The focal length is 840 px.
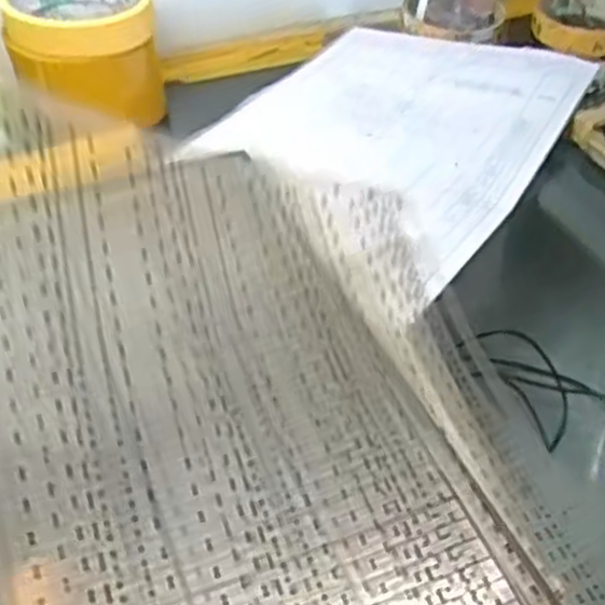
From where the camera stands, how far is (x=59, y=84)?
60.0 cm

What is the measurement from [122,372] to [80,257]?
47 mm

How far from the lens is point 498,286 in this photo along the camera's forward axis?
3.548ft

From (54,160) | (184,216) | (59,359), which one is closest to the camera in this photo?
(59,359)

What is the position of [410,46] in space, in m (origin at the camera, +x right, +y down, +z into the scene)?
(0.089, -0.199, 0.693)

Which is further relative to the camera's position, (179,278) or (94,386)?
(179,278)

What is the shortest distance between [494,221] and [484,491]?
0.22 metres

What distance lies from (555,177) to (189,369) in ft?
2.13

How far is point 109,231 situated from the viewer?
0.36 metres

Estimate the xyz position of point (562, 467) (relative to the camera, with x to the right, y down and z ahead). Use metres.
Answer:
(0.192, 0.122, 0.591)

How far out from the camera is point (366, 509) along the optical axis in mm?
348

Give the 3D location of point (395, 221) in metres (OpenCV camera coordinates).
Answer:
(0.052, -0.043, 0.467)

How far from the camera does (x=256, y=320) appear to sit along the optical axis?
1.254ft

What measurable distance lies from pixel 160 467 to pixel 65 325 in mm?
62

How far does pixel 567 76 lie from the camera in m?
0.61

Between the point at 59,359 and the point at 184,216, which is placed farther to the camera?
the point at 184,216

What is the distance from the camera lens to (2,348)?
0.31m

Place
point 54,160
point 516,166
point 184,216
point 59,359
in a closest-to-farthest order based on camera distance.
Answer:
point 59,359 < point 54,160 < point 184,216 < point 516,166

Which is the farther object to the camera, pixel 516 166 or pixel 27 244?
pixel 516 166

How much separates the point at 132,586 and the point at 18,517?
4.3 cm

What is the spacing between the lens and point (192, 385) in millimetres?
348

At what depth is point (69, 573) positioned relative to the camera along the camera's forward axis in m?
0.28

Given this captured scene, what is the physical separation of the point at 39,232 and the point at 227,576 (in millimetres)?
145
